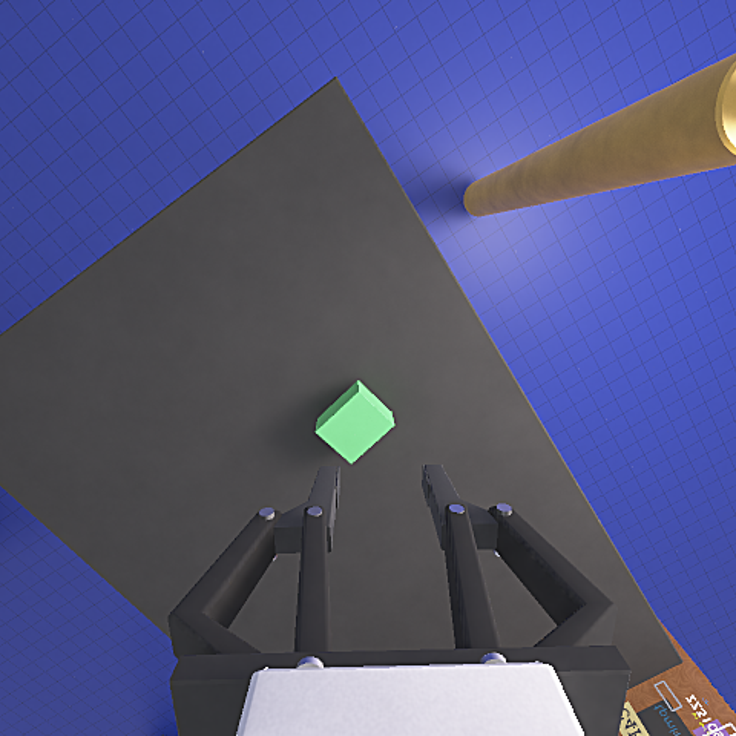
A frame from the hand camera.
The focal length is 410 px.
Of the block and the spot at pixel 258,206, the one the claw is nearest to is the block.
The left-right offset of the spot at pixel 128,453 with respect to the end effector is 24.7 cm left.
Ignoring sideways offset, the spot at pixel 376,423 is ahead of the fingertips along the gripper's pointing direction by 21.5 cm.
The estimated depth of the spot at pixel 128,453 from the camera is 42.3 cm.
